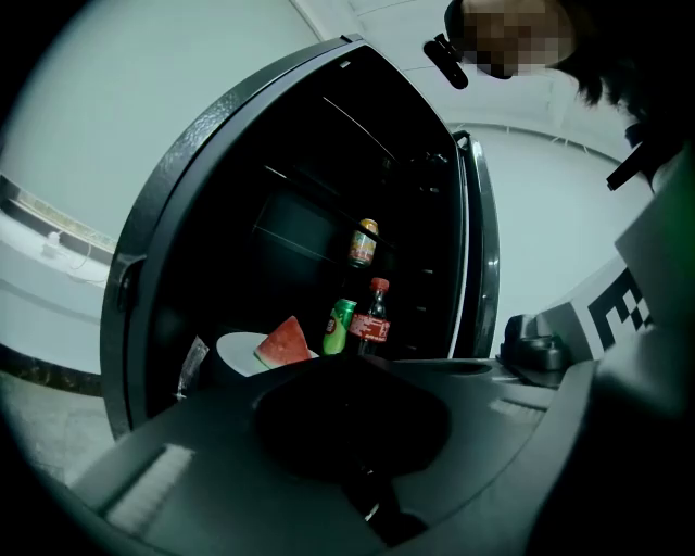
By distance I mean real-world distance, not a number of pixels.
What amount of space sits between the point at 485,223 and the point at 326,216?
14.99 inches

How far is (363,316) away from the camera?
0.730ft

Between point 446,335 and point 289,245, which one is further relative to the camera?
point 289,245

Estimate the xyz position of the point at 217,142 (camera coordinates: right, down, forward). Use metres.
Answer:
(-0.076, -0.077, 0.065)

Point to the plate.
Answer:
[237, 351]

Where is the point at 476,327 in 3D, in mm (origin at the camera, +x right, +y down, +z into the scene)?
(192, 81, 205)

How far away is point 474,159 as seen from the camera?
0.890ft

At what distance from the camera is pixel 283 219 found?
14.80 inches

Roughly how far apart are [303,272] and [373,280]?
207 millimetres

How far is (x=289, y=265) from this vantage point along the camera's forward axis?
376 millimetres

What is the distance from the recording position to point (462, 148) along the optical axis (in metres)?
0.301

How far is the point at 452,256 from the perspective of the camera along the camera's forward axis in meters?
0.257

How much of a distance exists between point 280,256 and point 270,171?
24.3 centimetres

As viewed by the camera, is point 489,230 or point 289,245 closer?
point 489,230

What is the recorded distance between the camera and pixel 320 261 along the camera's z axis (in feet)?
1.399

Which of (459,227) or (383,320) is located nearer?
(383,320)

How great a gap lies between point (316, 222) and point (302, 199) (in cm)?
7.2

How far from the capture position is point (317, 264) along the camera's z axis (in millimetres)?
420
